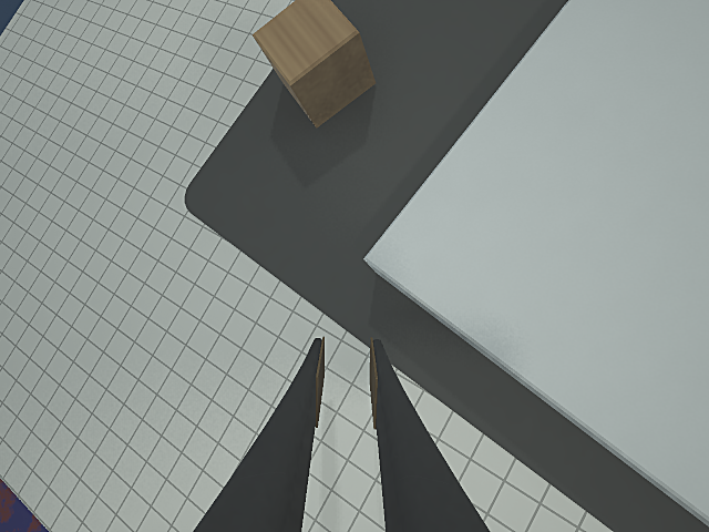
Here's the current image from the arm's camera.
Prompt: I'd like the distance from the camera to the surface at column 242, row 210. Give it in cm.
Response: 17.9 centimeters

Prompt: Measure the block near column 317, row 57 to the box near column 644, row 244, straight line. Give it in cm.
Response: 11.6 centimeters

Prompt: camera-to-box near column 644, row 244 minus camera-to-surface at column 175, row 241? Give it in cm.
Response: -6.5 centimeters

